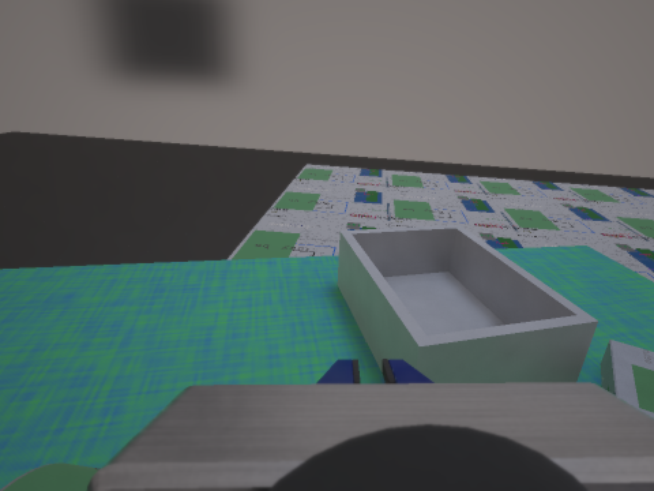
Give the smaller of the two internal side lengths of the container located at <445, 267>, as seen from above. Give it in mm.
99
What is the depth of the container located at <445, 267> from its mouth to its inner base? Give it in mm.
44
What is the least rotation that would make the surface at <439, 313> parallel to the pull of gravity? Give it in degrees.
90
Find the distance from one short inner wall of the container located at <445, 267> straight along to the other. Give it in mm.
144
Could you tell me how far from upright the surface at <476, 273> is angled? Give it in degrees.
0
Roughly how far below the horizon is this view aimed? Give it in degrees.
24
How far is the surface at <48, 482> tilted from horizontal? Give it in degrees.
25
